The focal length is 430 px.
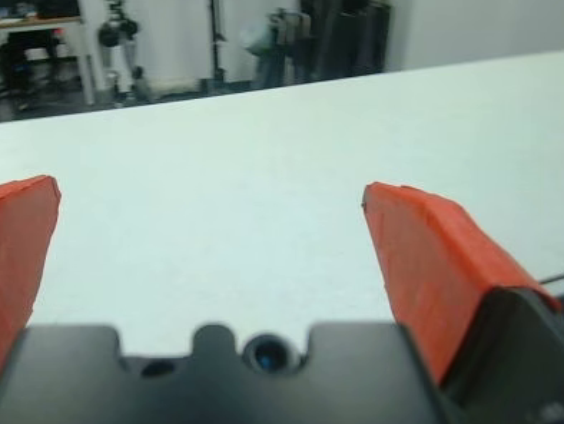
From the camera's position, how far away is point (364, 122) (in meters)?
0.567

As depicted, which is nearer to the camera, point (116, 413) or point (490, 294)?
point (116, 413)

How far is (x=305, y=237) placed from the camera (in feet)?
1.017

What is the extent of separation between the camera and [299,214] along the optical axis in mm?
340

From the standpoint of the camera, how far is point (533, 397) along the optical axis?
72 millimetres

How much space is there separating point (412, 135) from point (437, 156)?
7.1cm

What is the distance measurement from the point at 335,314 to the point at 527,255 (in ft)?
0.453

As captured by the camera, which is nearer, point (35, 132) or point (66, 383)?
point (66, 383)

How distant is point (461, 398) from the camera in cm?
8.6

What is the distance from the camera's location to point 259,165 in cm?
43.5

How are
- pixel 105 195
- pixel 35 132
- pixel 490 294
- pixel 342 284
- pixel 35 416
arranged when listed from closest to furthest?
pixel 35 416
pixel 490 294
pixel 342 284
pixel 105 195
pixel 35 132

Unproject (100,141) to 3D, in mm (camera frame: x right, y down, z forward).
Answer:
(-224, -89, 512)

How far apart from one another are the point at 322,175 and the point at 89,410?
377mm

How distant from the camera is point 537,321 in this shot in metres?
0.073

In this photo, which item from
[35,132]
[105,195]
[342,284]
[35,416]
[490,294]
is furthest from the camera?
[35,132]

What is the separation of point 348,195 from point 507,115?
31.5cm

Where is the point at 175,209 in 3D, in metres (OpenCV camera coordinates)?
(-0.087, -0.002, 0.344)

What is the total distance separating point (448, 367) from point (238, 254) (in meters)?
0.209

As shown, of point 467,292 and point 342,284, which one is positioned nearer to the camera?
point 467,292

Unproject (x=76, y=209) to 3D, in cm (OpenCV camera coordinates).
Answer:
(-17.2, -0.2, 34.2)

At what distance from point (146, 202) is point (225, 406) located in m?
0.328

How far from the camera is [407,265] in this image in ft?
0.336

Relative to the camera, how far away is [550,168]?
1.401 feet
